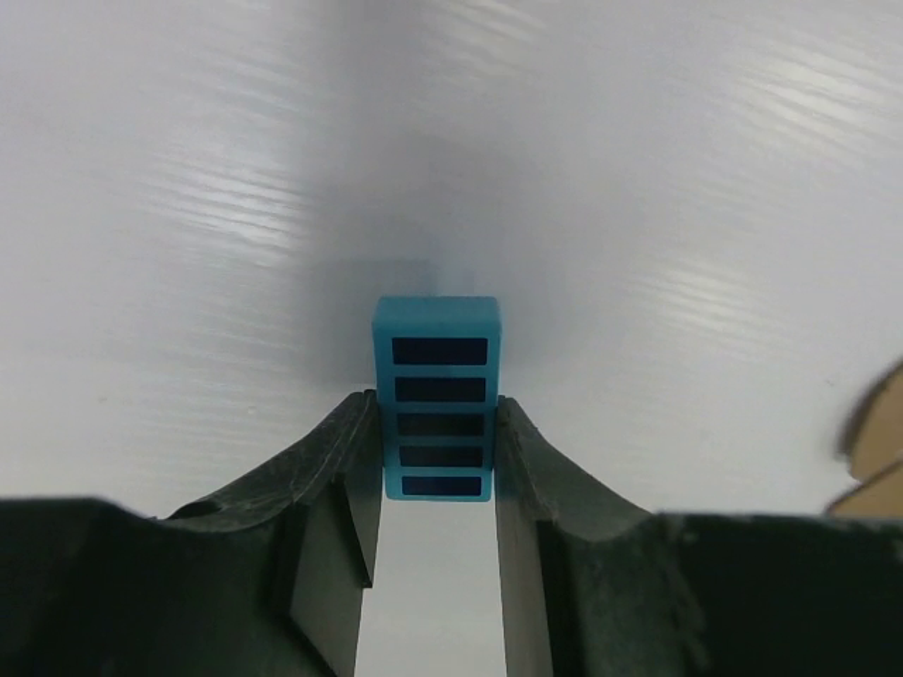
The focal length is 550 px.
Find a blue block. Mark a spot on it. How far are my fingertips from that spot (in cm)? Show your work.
Where the fingertips would meet: pixel (440, 404), depth ≈ 15.0 cm
Blue block: pixel (438, 353), depth ≈ 12.6 cm
Forward = object depth - fingertip depth = 12.6 - 15.0 = -2.4 cm
Right of the fingertips ≈ 0.0 cm
Down from the fingertips ≈ -1.4 cm
Total distance = sqrt(forward^2 + right^2 + down^2) = sqrt((-2.4)^2 + 0.0^2 + (-1.4)^2) = 2.8 cm
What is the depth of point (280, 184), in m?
0.126
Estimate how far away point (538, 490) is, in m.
0.083
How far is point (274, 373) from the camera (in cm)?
15.4
